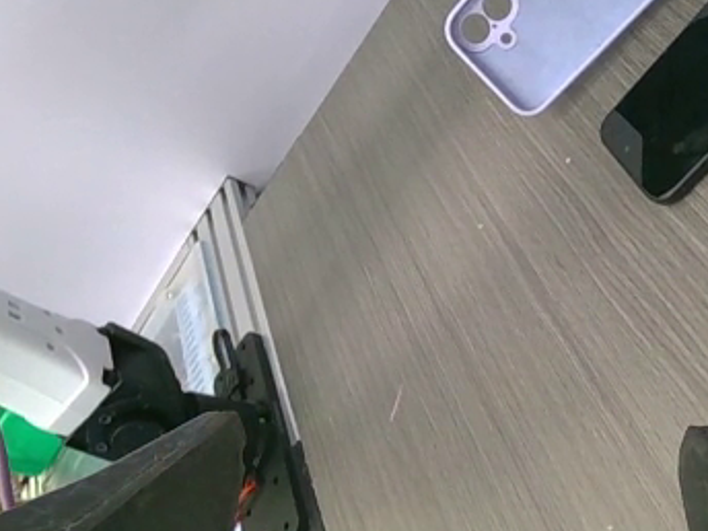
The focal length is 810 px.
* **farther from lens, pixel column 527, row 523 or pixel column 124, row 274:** pixel column 124, row 274
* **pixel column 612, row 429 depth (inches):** 15
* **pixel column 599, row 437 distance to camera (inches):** 15
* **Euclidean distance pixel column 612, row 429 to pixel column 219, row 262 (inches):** 20
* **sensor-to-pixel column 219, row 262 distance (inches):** 32
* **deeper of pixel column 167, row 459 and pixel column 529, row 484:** pixel column 529, row 484
